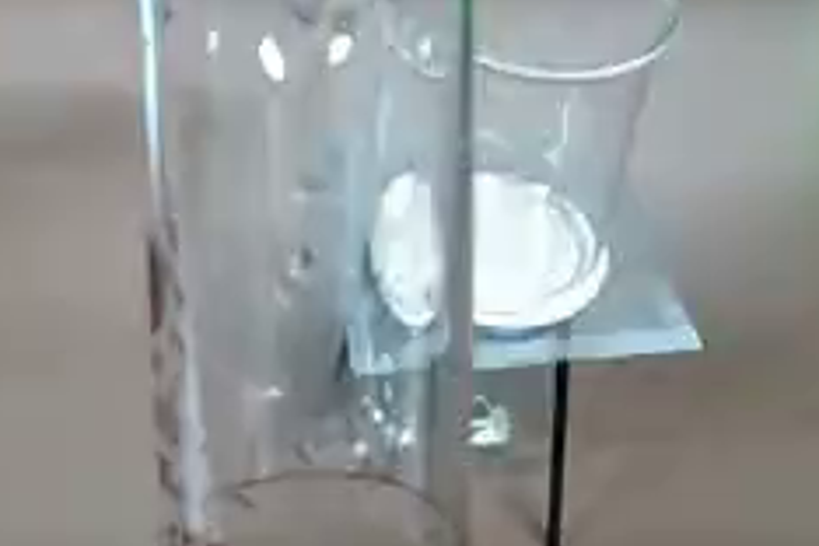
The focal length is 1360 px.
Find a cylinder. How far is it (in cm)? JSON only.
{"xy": [306, 22], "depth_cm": 11.6}
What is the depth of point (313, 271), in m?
0.120
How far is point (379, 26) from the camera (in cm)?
11.6
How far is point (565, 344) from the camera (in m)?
0.504
